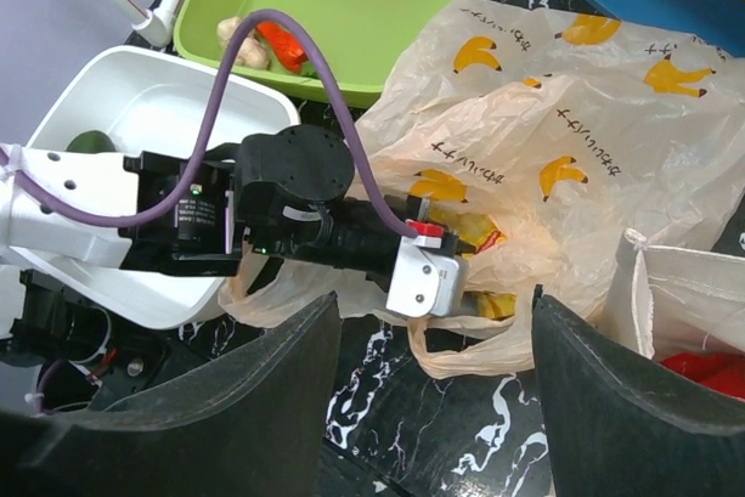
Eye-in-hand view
With the gripper as reference, the grocery bag at <574, 126> sits to the right.
